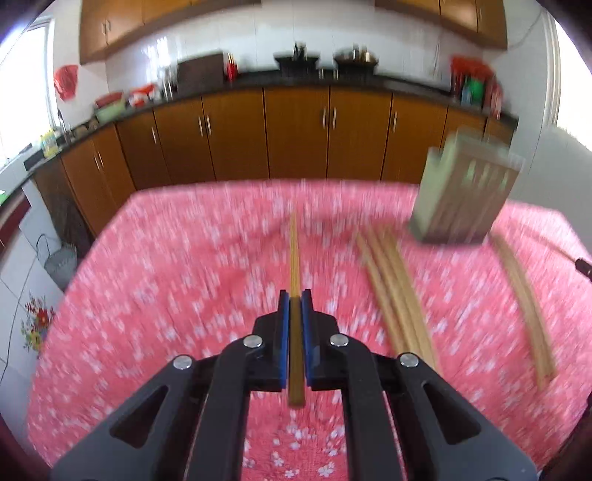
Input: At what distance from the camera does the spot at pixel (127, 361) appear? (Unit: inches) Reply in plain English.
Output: It's about 5.9 inches away.
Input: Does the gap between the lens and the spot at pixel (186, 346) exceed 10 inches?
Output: nope
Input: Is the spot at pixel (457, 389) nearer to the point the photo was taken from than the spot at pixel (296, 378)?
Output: nope
